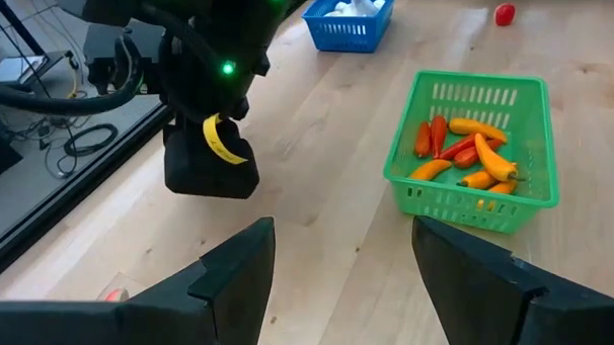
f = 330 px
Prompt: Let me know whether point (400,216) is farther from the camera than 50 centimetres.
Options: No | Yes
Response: No

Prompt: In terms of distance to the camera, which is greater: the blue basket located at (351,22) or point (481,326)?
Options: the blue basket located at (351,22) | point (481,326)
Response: the blue basket located at (351,22)

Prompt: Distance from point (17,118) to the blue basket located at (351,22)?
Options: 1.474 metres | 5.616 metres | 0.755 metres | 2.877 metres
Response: 2.877 metres

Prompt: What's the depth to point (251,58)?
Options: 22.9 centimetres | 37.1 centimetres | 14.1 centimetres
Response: 22.9 centimetres

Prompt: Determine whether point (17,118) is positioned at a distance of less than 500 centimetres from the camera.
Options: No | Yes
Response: Yes

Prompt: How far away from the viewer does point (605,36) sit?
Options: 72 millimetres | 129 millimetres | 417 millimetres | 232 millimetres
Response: 417 millimetres

